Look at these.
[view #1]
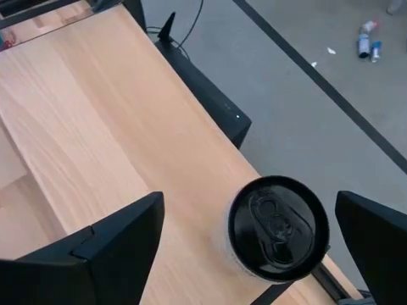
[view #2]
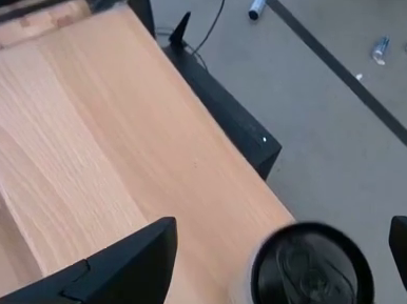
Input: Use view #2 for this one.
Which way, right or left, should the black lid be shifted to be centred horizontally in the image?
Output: left
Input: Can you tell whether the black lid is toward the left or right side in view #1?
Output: right
